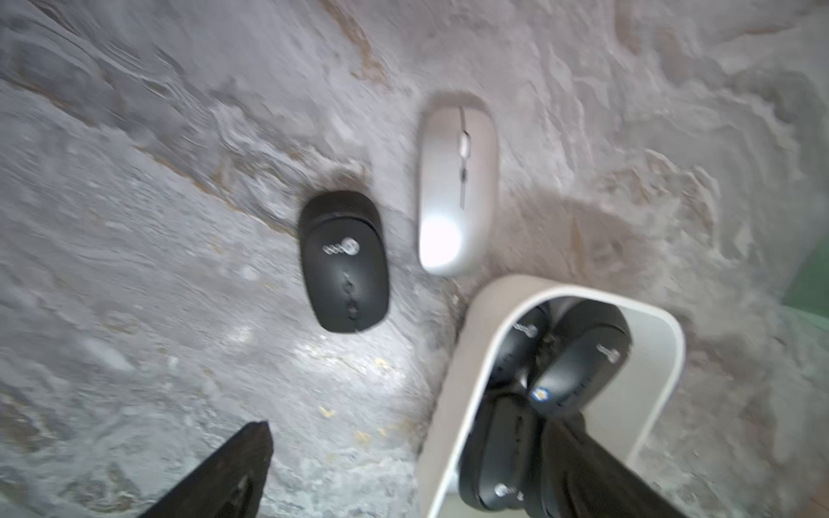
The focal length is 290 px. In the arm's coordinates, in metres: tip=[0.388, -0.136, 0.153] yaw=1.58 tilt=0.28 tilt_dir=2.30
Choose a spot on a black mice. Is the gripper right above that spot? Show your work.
Black mice: at (341, 229)
Spot straight below the gripper: (372, 295)
Error right in the image ≈ -0.018 m
Error up in the image ≈ 0.044 m
Image right, in the arm's axes = (cos(yaw), sin(yaw)) = (cos(1.58), sin(1.58)) = (-0.009, 1.000)
Image up, in the arm's axes = (-sin(yaw), cos(yaw)) = (-1.000, -0.009)
Move = error right × image right + error up × image up = -0.018 × (-0.009, 1.000) + 0.044 × (-1.000, -0.009) = (-0.044, -0.018) m
Goal = tip + move = (0.388, -0.136) + (-0.044, -0.018) = (0.344, -0.154) m
Distance to move = √((-0.044)² + (-0.018)²) = 0.048 m
Lined up (within 0.02 m)? 0.048 ≥ 0.02, so no
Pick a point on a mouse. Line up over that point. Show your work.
Mouse: at (459, 137)
Spot straight below the gripper: (372, 295)
Error right in the image ≈ 0.061 m
Error up in the image ≈ 0.097 m
Image right, in the arm's axes = (cos(yaw), sin(yaw)) = (cos(1.58), sin(1.58)) = (-0.009, 1.000)
Image up, in the arm's axes = (-sin(yaw), cos(yaw)) = (-1.000, -0.009)
Move = error right × image right + error up × image up = 0.061 × (-0.009, 1.000) + 0.097 × (-1.000, -0.009) = (-0.098, 0.060) m
Goal = tip + move = (0.388, -0.136) + (-0.098, 0.060) = (0.290, -0.076) m
Distance to move = √((-0.098)² + 0.060²) = 0.115 m
Lined up already (within 0.02 m)? 0.115 ≥ 0.02, so no
